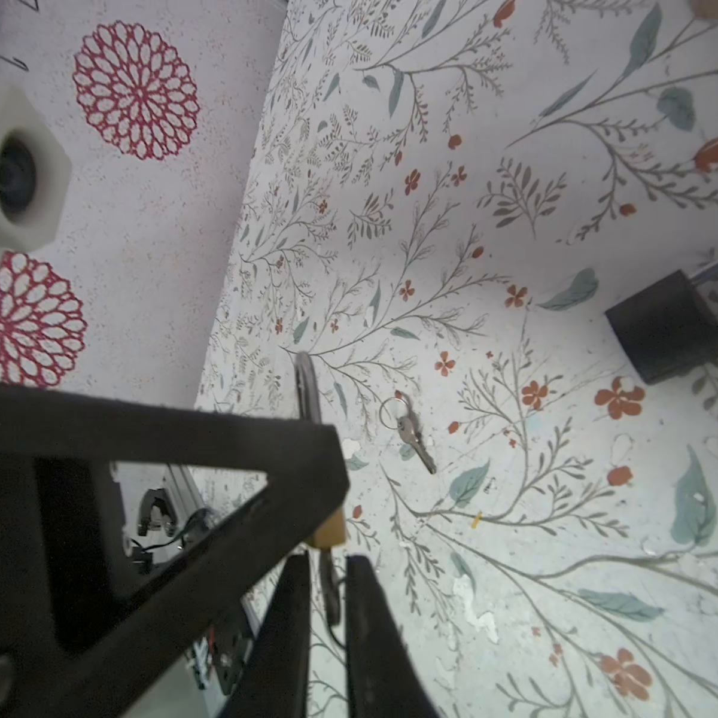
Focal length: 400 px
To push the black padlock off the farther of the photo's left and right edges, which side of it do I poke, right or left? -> right
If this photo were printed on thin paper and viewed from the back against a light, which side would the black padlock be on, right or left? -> left
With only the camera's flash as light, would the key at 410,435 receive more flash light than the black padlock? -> no
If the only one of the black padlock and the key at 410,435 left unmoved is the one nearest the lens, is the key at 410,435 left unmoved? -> no
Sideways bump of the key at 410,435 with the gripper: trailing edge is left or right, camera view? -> left
